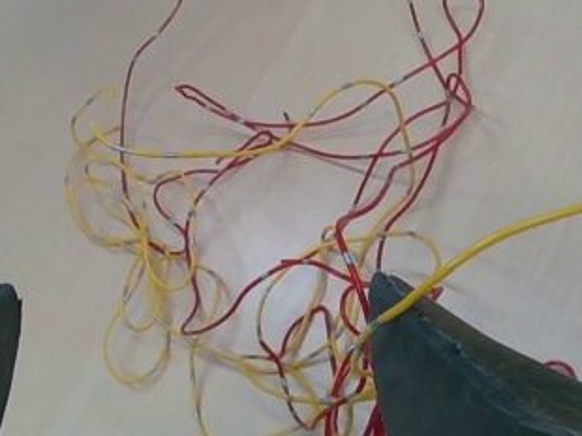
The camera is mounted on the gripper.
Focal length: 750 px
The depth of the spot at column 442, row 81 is 11.4 inches.
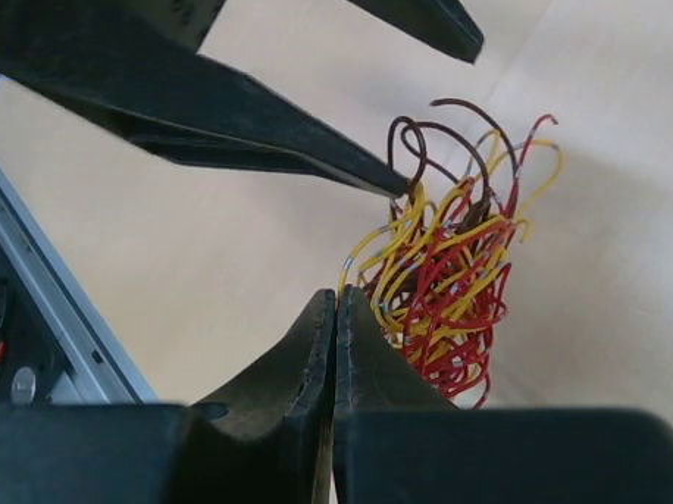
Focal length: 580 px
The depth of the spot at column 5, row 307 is 18.0 inches.
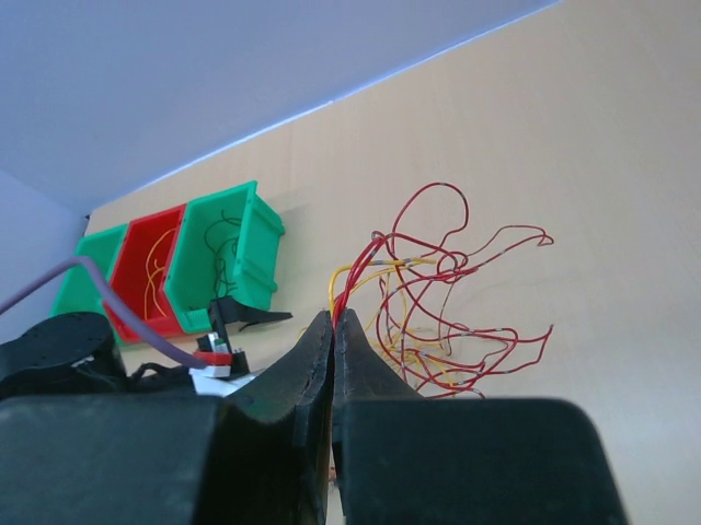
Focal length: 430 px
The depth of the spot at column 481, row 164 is 20.4 inches.
